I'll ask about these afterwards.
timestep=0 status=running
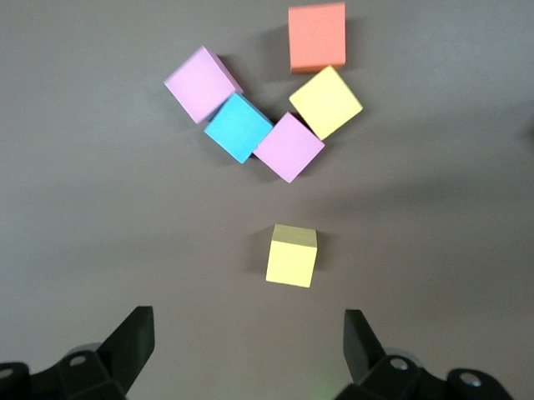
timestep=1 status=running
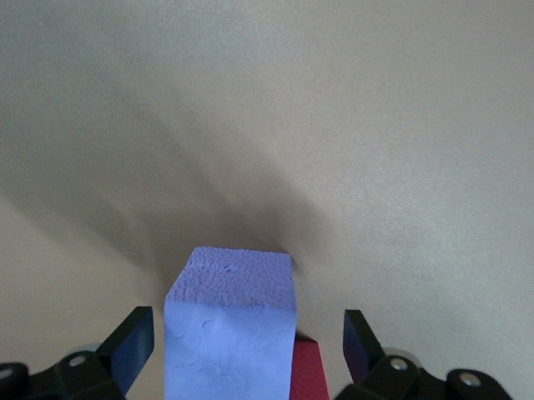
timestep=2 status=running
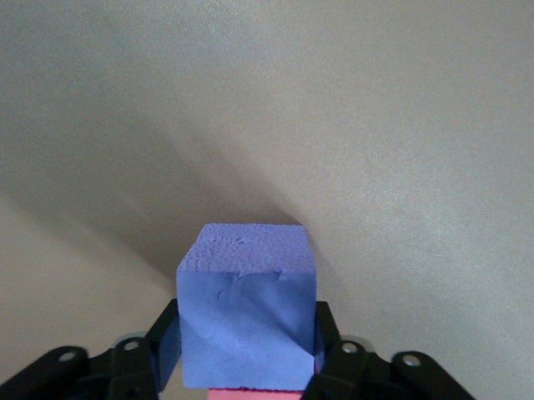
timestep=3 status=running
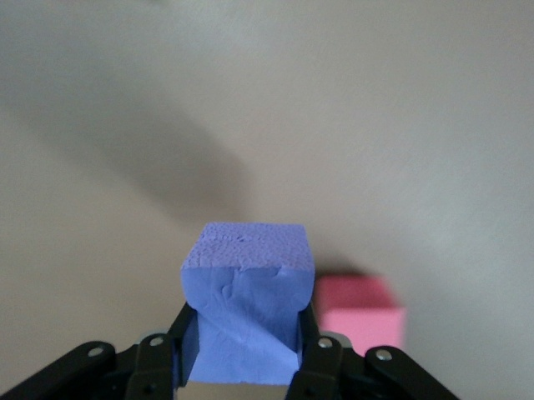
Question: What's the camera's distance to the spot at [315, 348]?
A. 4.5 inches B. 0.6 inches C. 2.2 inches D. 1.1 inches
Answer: A

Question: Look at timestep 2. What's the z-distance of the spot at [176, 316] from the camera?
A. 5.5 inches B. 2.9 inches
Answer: A

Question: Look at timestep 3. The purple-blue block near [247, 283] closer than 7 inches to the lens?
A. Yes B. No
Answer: A

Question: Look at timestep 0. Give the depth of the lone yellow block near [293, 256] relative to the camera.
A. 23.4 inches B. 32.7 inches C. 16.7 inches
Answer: C

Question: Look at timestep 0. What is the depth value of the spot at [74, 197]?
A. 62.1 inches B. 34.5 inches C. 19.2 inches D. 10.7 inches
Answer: C

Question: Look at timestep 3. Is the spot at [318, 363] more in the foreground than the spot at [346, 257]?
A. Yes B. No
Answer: A

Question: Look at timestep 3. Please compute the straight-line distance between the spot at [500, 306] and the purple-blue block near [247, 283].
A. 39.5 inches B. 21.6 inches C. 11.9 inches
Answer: C

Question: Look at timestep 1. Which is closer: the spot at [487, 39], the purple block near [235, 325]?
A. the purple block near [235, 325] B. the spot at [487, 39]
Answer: A

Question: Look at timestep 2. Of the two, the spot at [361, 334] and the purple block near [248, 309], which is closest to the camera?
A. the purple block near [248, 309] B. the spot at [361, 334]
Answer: A

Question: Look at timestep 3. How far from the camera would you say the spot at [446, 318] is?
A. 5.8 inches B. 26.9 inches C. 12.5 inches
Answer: C

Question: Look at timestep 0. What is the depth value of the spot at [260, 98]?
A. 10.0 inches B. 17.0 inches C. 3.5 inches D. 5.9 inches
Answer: B

